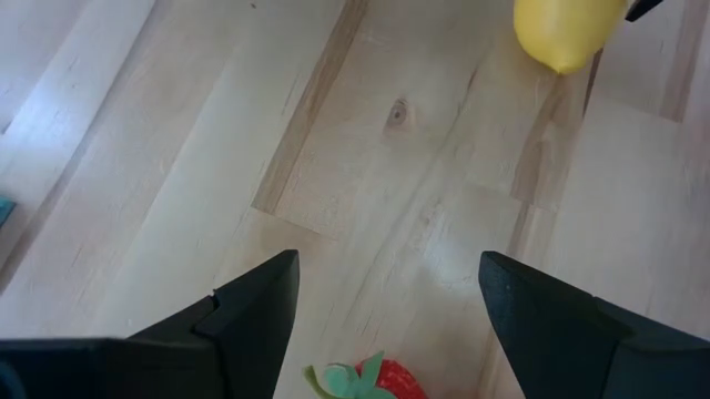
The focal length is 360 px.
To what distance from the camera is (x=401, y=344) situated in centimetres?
15.5

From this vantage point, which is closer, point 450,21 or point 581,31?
point 581,31

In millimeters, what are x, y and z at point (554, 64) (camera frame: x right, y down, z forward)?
(90, -64, 164)

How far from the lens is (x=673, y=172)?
16.8 cm

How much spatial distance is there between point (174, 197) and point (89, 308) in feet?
0.202

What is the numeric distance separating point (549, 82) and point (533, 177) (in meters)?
0.052

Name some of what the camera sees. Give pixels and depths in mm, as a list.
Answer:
- yellow lemon (560, 28): 151 mm

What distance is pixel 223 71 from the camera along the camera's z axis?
18.6 centimetres

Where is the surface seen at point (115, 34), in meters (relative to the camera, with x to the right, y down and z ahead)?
(-0.131, -0.091, 0.192)

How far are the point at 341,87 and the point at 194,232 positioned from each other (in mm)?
101

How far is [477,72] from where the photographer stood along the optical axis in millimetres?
183

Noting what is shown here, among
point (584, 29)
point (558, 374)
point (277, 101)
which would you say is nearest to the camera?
point (558, 374)

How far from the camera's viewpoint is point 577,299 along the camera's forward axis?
0.073 meters

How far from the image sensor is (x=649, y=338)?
0.058 metres

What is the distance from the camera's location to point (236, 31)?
0.628ft

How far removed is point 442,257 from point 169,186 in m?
0.134

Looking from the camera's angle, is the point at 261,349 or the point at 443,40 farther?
the point at 443,40

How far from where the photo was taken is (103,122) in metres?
0.181
